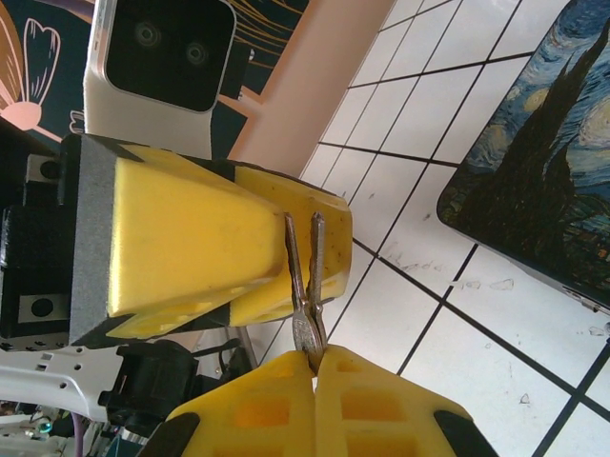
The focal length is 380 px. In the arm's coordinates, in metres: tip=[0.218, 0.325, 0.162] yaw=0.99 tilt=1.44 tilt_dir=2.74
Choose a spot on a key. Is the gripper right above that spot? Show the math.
Key: at (316, 257)
Going straight down, the gripper lands at: (313, 371)
Gap right in the picture ~ 0.018 m
Gap up in the picture ~ 0.019 m
Picture right, in the arm's axes = (cos(yaw), sin(yaw)) = (cos(0.99), sin(0.99)) = (0.549, 0.836)
Picture up, in the arm's axes = (-sin(yaw), cos(yaw)) = (-0.836, 0.549)
Move = gap right * picture right + gap up * picture up = 0.018 * (0.549, 0.836) + 0.019 * (-0.836, 0.549) = (-0.006, 0.025) m
Goal = tip + move = (0.218, 0.325) + (-0.006, 0.025) = (0.212, 0.350) m
Distance to move = sqrt((-0.006)**2 + 0.025**2) = 0.026 m
Lined up (within 0.02 m)? 0.026 >= 0.02, so no
